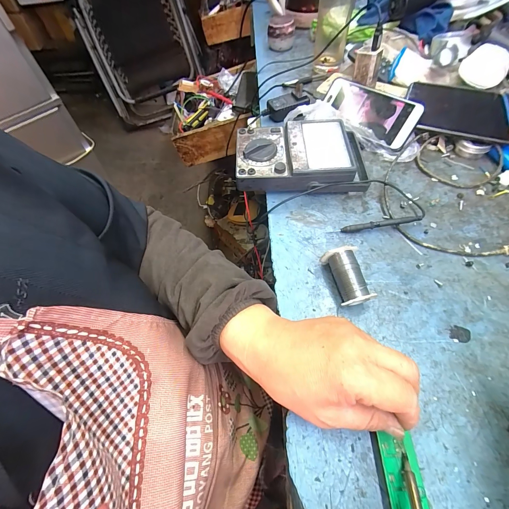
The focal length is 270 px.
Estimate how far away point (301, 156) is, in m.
0.38
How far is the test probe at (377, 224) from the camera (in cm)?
35.2
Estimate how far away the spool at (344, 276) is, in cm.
30.3
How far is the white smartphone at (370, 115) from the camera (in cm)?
43.0
